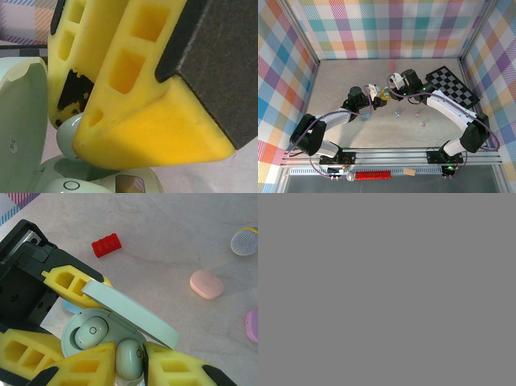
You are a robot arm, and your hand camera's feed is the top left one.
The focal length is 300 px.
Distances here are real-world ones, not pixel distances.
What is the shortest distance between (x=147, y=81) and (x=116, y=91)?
0.011 metres

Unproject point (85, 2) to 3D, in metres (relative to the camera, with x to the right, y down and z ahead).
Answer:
(-0.014, -0.030, 0.094)

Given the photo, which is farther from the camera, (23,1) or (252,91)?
(23,1)

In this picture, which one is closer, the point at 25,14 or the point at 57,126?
the point at 57,126

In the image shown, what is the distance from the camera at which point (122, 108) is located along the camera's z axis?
67 millimetres

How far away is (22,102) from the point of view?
7.2 cm

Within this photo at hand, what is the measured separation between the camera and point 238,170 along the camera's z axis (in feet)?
1.349

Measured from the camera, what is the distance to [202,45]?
0.058 m

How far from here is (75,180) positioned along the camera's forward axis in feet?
0.231

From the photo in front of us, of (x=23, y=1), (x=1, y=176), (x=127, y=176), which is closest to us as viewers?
(x=1, y=176)

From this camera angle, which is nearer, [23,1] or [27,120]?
[27,120]

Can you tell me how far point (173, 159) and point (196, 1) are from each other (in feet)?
0.131

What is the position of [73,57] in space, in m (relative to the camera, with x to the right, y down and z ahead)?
(-0.018, -0.012, 0.091)

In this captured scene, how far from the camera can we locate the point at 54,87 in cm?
9.6

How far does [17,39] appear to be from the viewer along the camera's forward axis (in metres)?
0.792

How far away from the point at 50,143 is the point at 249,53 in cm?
37.5

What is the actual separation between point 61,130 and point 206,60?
0.050 metres

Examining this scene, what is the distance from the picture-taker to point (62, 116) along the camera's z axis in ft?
0.310

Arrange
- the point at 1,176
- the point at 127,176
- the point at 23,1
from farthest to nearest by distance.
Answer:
the point at 23,1, the point at 127,176, the point at 1,176

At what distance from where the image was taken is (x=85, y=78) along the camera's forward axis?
95 mm

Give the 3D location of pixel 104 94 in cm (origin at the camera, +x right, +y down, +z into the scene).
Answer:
(-0.6, 0.0, 7.4)

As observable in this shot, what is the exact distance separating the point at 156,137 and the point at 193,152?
0.011 metres
